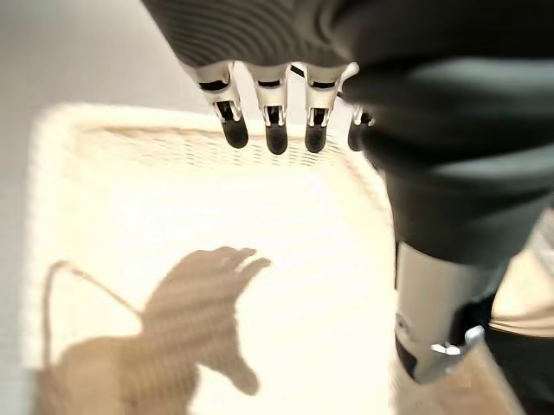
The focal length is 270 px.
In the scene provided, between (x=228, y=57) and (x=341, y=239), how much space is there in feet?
0.894

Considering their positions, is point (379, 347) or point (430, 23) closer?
point (430, 23)

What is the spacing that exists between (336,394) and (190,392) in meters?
0.125

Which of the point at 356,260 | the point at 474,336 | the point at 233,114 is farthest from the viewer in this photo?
the point at 356,260

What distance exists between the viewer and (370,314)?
0.294m

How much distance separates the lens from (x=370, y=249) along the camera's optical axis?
33.3 cm

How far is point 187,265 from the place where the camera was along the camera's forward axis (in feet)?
0.812

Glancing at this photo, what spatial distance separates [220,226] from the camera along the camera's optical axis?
0.278 meters

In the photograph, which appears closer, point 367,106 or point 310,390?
point 367,106

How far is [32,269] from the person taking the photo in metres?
0.189

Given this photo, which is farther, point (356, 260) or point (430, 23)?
point (356, 260)

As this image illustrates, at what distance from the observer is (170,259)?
9.62 inches

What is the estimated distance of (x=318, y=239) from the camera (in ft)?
1.040

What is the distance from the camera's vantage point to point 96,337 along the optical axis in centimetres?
19.7

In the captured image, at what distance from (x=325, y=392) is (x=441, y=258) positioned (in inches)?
8.78

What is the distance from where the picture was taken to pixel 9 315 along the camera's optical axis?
18.3cm

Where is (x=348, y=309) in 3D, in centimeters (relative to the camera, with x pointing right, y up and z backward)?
(6.9, -9.2, -28.7)

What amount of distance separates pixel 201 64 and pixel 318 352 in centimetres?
24.9

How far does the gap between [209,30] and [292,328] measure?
0.791ft

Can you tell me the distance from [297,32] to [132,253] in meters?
0.226

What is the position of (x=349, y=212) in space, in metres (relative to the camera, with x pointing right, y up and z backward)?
(0.085, 0.014, -0.347)

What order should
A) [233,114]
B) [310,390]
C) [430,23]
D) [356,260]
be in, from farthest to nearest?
[356,260] > [310,390] > [233,114] > [430,23]

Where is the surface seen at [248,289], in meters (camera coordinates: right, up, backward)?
(-0.033, -0.064, -0.260)
